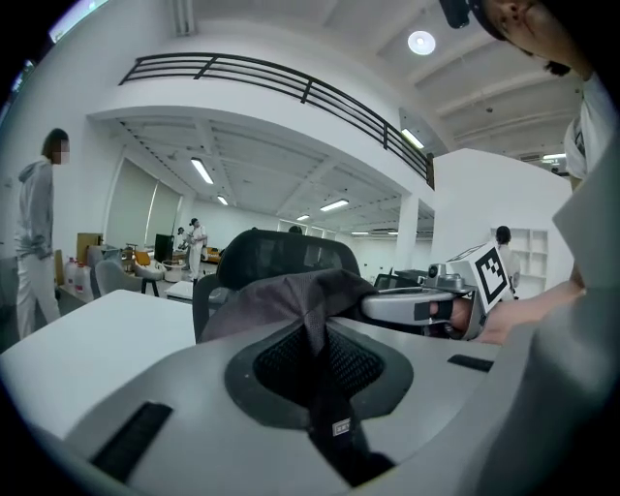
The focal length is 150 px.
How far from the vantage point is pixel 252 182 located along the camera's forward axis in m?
3.468

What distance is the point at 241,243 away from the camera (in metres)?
0.339

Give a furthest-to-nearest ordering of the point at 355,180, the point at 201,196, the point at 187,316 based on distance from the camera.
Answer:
the point at 201,196
the point at 355,180
the point at 187,316

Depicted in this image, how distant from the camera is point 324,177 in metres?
2.783

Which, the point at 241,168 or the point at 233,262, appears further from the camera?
the point at 241,168

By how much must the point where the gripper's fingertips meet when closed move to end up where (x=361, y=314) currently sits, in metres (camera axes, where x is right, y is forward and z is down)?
(0.049, 0.040, 0.022)

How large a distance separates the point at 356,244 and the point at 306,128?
15.907 feet

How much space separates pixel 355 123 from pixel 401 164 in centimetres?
98.1

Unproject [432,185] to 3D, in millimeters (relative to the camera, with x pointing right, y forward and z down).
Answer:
(2702, 2550, -1364)

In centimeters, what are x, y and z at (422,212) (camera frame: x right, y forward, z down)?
(297.4, 327.4, -91.1)

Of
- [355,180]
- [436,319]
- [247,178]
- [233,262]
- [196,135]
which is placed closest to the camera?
[436,319]

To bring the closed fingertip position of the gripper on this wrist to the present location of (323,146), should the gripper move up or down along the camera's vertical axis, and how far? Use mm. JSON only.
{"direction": "up", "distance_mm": 1233}

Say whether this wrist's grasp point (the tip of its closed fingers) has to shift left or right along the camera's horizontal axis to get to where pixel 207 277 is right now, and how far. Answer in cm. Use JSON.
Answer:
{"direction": "left", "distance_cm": 28.8}

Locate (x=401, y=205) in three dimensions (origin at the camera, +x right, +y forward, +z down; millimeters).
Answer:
(1632, 2332, -739)

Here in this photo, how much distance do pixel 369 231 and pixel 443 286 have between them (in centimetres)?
492.7

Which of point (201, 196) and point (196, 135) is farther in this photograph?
point (201, 196)

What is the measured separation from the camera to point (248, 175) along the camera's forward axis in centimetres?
309.3

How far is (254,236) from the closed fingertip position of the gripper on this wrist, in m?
0.303

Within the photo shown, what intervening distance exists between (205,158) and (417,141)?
6554 millimetres

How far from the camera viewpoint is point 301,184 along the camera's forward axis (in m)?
3.158

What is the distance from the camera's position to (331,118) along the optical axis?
1.442 m

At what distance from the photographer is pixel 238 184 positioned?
12.095 ft

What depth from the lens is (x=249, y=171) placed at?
9.556 feet

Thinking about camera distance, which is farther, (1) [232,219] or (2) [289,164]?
(1) [232,219]

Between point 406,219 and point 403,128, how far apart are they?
13.499 feet

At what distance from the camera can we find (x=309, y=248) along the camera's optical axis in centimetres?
37.6

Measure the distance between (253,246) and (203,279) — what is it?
0.569 ft
